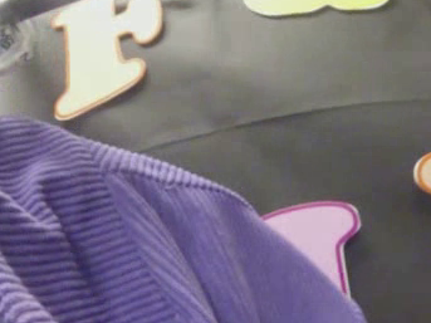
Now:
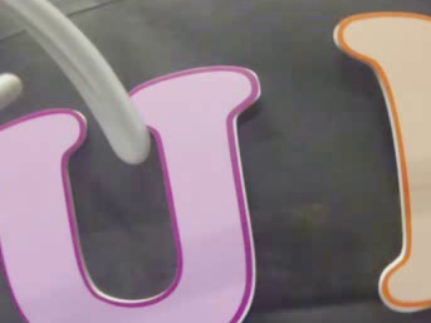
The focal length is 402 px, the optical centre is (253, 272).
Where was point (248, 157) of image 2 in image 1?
[352, 276]
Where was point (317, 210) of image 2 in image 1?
[405, 313]
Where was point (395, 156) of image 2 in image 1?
out of view
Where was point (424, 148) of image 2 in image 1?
out of view
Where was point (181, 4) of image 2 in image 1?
[286, 137]
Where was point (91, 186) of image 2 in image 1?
hidden
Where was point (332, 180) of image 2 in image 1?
[416, 290]
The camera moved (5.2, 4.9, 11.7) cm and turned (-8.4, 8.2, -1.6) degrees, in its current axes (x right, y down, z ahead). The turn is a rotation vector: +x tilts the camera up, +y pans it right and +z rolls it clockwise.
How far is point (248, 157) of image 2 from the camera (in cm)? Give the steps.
In image 1: (352, 276)
Lens distortion: too large to triangulate
Depth by eye: about 31.6 cm
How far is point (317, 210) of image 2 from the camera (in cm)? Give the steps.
In image 1: (405, 313)
Lens distortion: too large to triangulate
Depth by eye: about 31.9 cm
